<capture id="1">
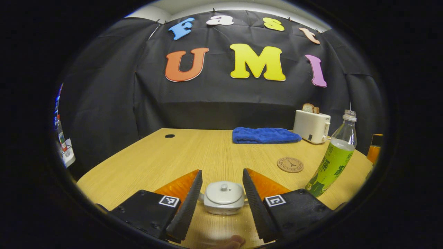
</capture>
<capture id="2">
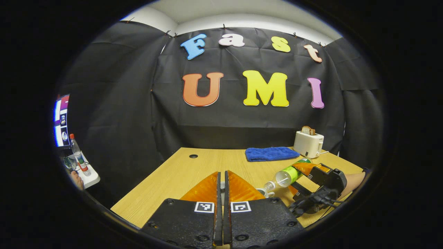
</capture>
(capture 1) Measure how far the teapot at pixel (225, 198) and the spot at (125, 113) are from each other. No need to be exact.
Best guess: 33in.
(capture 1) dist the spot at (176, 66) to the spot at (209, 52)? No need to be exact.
Straight line: 9in.
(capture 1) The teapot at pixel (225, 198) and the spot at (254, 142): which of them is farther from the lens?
The farther one is the spot at (254, 142).
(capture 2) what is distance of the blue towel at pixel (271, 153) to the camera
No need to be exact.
I'd estimate 23in.
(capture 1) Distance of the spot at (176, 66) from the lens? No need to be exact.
I'd say 23in.
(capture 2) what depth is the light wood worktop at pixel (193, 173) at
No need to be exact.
Estimated at 17in.
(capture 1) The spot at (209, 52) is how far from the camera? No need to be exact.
I'd say 22in.
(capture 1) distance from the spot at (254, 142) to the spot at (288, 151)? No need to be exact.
Approximately 6in.
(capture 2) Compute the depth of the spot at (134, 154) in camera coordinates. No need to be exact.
Roughly 23in from the viewpoint.
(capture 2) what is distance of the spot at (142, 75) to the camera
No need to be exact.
Maybe 24in.
